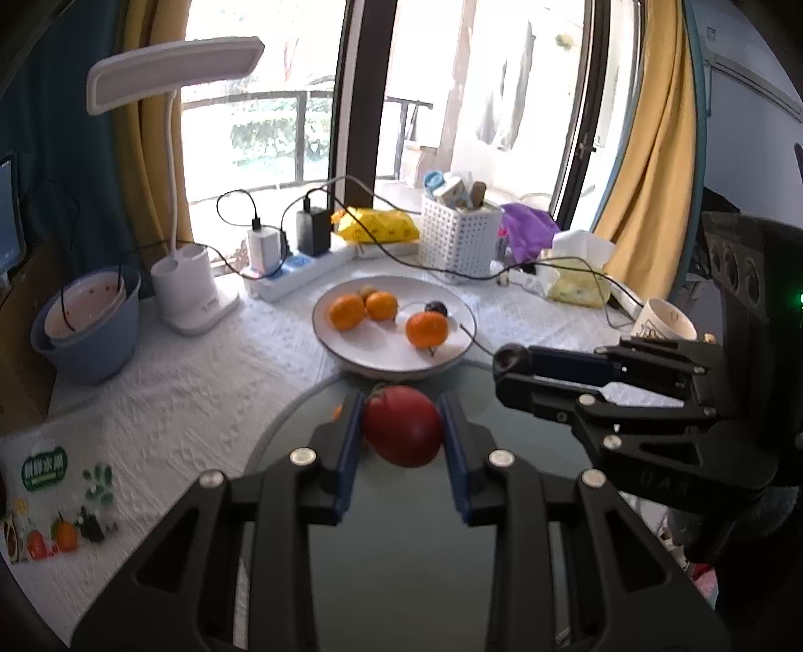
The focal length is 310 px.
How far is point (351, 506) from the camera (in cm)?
19.1
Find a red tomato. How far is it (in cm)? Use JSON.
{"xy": [404, 432], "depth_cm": 10.0}
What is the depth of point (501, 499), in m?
0.07
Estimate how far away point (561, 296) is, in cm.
43.7
